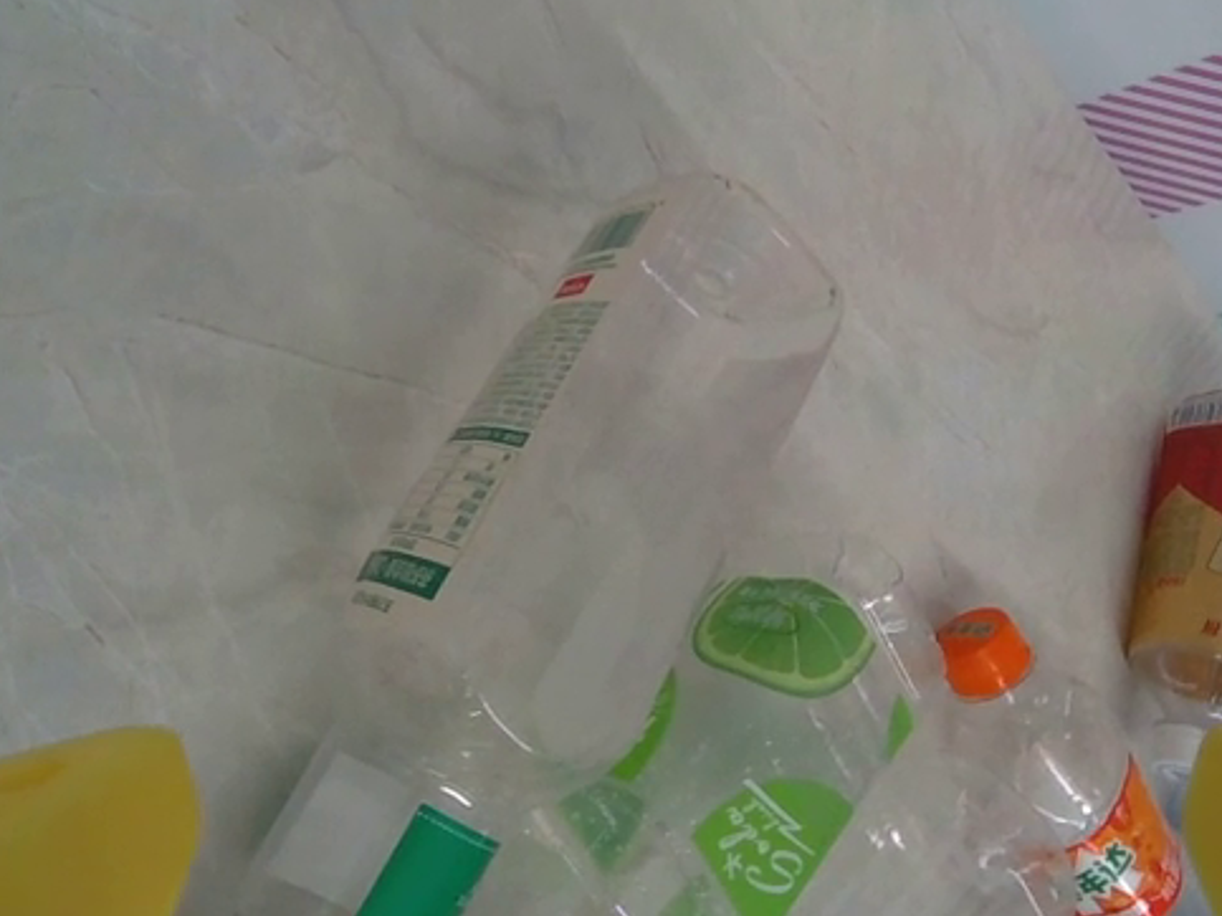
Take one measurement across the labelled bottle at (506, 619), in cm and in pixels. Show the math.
Real span ≈ 6.5 cm
Opposite edges: (373, 553), (653, 693)
Span in the image = √((653 − 373)² + (693 − 553)²) = 313 px
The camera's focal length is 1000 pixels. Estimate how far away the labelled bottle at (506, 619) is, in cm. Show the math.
Depth = focal length × real span ÷ span in the image = 1000 × 6.5 ÷ 313 = 20.8 cm
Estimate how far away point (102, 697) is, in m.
0.193
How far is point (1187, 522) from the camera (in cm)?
44.5
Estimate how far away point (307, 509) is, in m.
0.222
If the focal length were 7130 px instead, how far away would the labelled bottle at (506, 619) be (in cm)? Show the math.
Depth = focal length × real span ÷ span in the image = 7130 × 6.5 ÷ 313 = 148.1 cm
